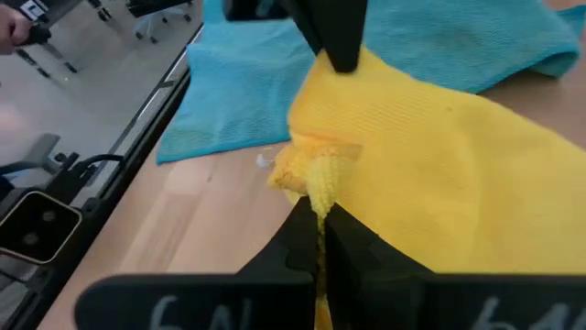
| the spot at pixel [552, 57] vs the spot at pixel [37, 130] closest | spot at pixel [552, 57] |
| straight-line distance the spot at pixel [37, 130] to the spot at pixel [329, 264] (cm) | 357 |
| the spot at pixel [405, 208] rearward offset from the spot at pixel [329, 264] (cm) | 5 |
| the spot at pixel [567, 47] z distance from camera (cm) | 15 |
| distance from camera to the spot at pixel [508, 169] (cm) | 14 |
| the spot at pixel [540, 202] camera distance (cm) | 13 |
